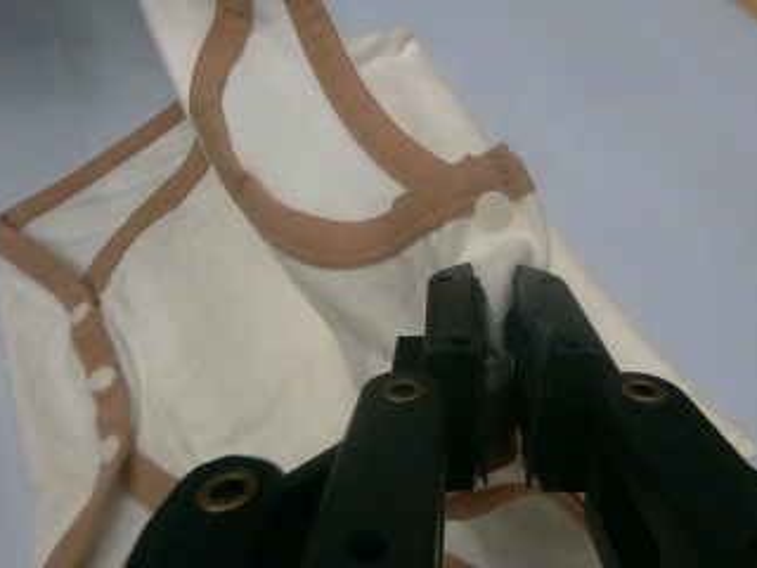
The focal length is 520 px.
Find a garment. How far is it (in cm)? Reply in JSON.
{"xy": [218, 266], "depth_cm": 21.5}
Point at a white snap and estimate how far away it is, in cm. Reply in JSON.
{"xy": [495, 207], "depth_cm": 10.4}
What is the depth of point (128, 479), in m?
0.17
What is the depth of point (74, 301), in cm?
19.5
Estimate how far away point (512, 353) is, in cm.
9.3
